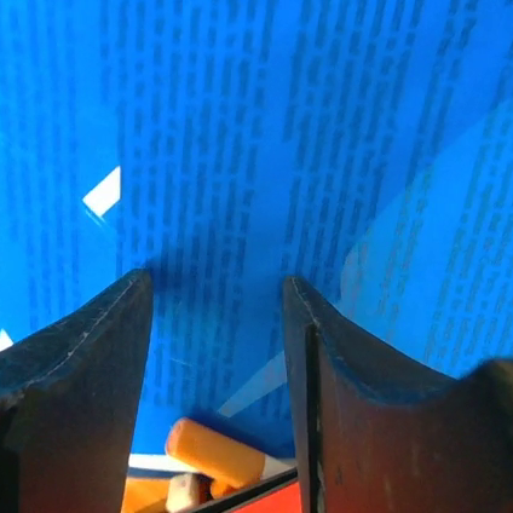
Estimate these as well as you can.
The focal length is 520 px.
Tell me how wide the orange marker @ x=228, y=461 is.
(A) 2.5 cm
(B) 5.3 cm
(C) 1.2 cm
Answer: C
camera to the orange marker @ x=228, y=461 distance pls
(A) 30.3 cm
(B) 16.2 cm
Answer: B
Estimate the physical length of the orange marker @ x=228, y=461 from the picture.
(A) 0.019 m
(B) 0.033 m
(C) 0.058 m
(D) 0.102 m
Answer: B
